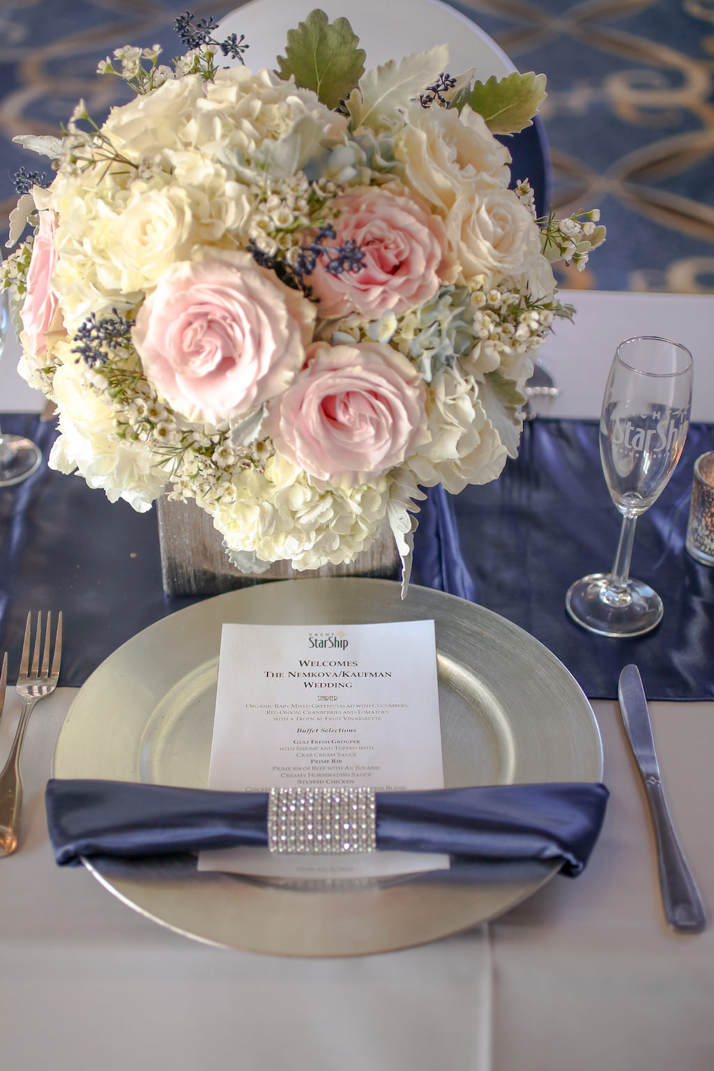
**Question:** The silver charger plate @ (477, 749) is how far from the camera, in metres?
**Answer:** 0.775 metres

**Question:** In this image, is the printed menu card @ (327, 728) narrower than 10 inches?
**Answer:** yep

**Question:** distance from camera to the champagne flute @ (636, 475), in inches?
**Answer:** 34.1 inches

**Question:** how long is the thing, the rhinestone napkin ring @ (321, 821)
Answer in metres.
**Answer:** 0.060 metres

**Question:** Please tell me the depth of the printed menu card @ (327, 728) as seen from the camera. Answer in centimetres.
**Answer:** 78.6 centimetres

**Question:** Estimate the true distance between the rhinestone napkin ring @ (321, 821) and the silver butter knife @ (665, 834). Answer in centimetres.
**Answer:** 20.5 centimetres

